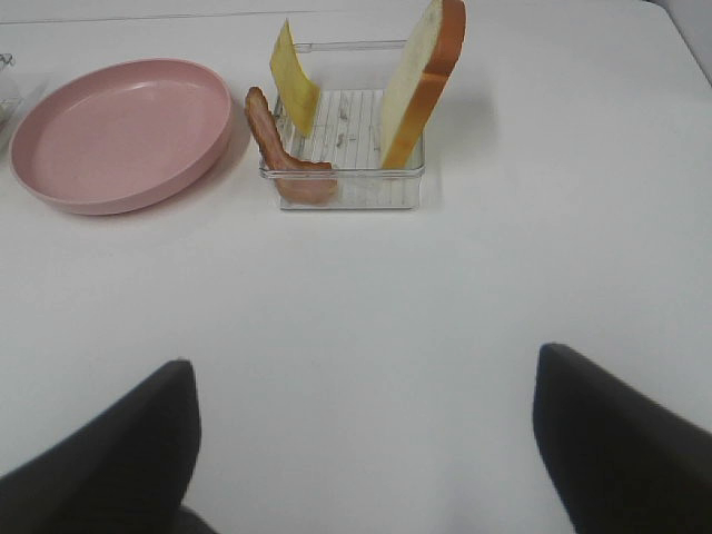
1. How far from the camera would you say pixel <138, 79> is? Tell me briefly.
About 59.6 centimeters.
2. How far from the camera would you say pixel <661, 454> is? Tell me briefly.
About 7.6 centimeters.
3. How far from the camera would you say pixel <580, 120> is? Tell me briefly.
About 53.0 centimeters.
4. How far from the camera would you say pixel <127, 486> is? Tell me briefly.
About 8.7 centimeters.
